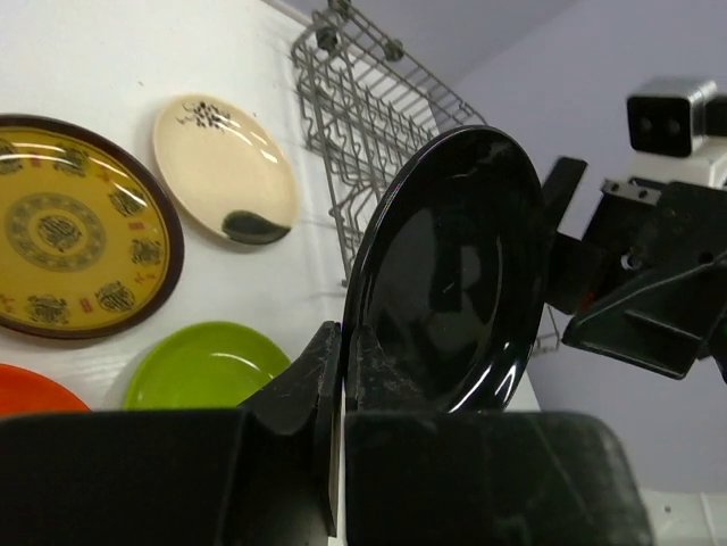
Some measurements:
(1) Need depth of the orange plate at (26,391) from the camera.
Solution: Its depth is about 23.0 centimeters.
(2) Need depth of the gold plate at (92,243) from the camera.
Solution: Its depth is about 29.2 centimeters.
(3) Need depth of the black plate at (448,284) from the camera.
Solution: Its depth is about 20.2 centimeters.
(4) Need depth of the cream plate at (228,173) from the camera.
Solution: Its depth is about 40.9 centimeters.
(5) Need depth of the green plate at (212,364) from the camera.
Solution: Its depth is about 32.6 centimeters.
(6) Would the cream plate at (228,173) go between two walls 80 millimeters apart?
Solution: No
